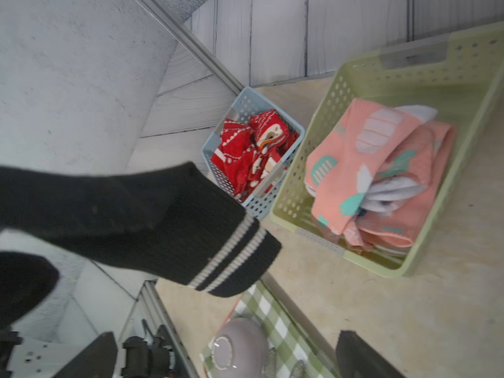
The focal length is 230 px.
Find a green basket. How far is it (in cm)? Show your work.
Pixel: (445, 72)
Edges: (329, 89), (468, 158)
Size in pixels = √((468 - 329)² + (158 - 89)²) = 155 px
Actual size ≈ 22.1 cm
Depth = focal length · actual size / size in pixels = 230 · 22.1 / 155 = 32.8 cm
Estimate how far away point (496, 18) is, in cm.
30.4
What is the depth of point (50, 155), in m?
0.57
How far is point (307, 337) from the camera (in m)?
0.35
